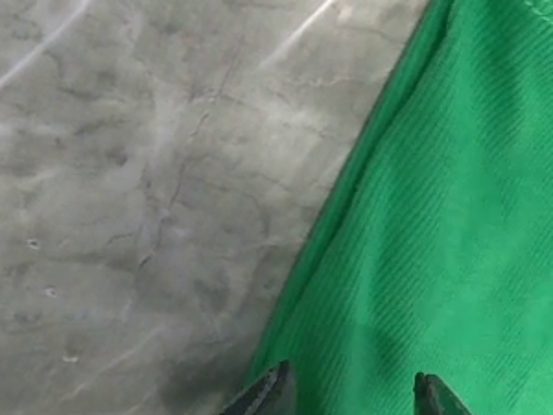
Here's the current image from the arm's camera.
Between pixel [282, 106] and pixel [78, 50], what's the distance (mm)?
38 millimeters
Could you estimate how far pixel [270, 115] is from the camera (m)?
0.144 meters
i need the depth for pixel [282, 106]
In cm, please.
14.4 centimeters
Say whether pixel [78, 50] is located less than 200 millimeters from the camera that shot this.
yes
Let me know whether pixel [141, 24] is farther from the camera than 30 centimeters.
no
